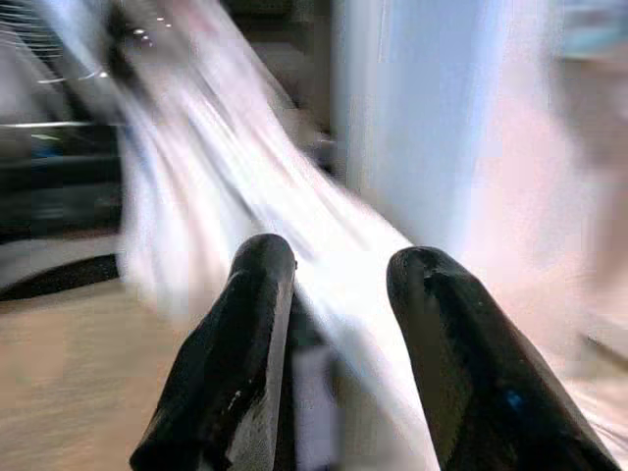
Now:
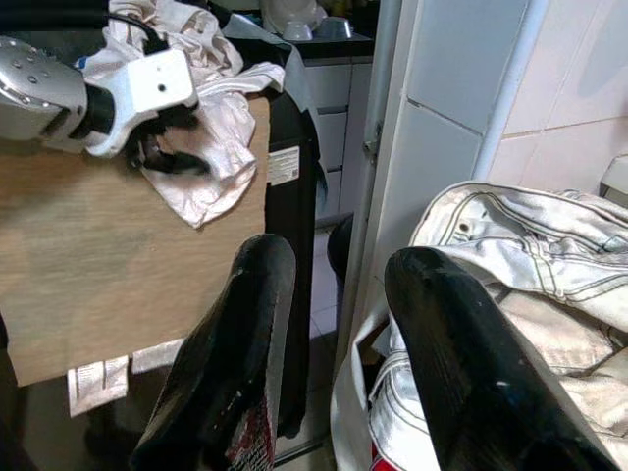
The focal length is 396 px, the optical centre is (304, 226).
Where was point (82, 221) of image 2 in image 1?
[43, 394]
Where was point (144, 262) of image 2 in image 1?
[107, 429]
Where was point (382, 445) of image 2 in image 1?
out of view
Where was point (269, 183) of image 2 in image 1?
hidden
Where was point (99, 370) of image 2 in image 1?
out of view
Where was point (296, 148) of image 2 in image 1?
hidden
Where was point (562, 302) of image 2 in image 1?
out of view
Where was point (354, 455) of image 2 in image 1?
out of view
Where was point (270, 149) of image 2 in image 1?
hidden
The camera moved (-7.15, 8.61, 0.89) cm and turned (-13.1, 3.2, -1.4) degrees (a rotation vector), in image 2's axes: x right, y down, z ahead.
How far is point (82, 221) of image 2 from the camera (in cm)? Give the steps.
In image 1: (43, 394)
Lens distortion: small
Without the rotation = (43, 394) rotated by (13.1, -3.2, 1.4) degrees = (26, 293)
Parallax in y = 293 - 221 = 72 px
Pixels from centre = 293 - 226 = 67 px
Depth = (focal length × move down - pixels from centre × move ahead) / parallax = (396 × 8.61 - 67 × 0.89) / 72 = (3409.56 - 59.63) / 72 = 3349.93 / 72 = 46.5 cm
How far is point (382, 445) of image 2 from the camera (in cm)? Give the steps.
In image 1: out of view, so can't triangulate
Depth ≈ 23.6 cm
